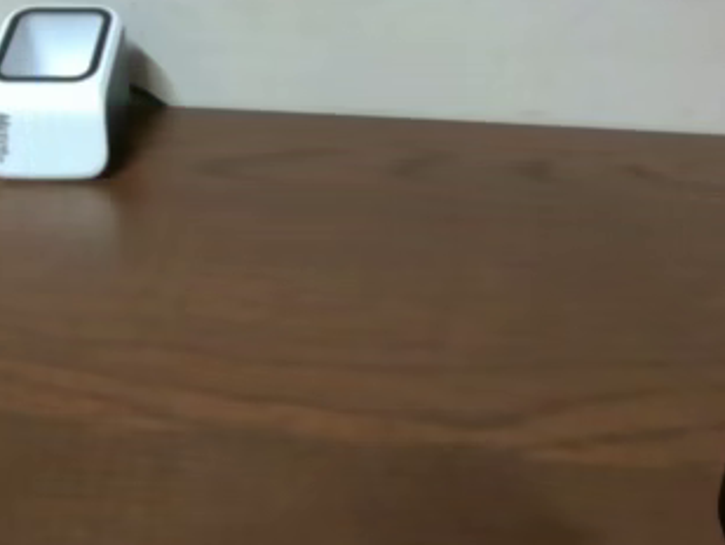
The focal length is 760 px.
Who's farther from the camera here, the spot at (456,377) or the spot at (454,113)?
the spot at (454,113)
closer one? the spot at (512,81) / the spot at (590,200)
the spot at (590,200)
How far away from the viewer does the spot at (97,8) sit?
~52.5 cm
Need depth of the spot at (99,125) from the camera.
~47.2 cm
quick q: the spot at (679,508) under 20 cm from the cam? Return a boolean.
false
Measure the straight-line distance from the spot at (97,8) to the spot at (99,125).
~11.2 cm
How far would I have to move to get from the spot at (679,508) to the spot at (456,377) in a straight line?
~10.4 cm
